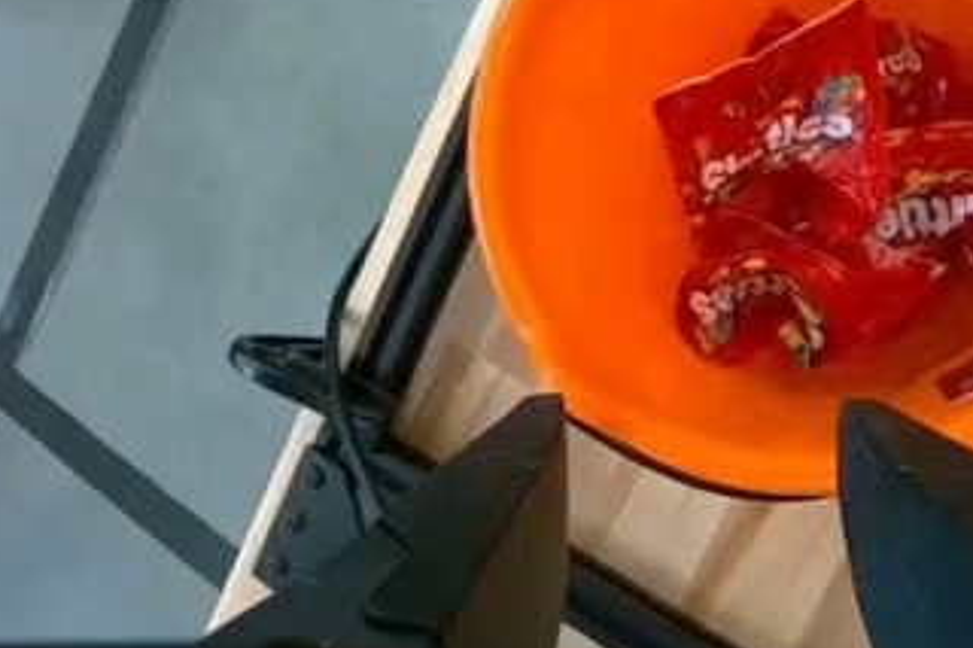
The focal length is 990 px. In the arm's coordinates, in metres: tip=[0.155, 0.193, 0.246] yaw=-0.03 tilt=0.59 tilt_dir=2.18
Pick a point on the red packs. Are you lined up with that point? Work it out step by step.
Red packs: pixel (834, 196)
Going straight down, the gripper lands at: (918, 399)
Offset right in the picture ≈ -0.013 m
Offset up in the picture ≈ 0.058 m
Picture right, in the arm's axes = (cos(yaw), sin(yaw)) = (cos(-0.03), sin(-0.03)) = (1.000, -0.030)
Picture up, in the arm's axes = (-sin(yaw), cos(yaw)) = (0.030, 1.000)
Move = offset right × picture right + offset up × picture up = -0.013 × (1.000, -0.030) + 0.058 × (0.030, 1.000) = (-0.011, 0.058) m
Target = tip + move = (0.155, 0.193) + (-0.011, 0.058) = (0.144, 0.251) m
Length of the move = √((-0.011)² + 0.058²) = 0.059 m
Lined up (within 0.02 m)? 0.059 ≥ 0.02, so no
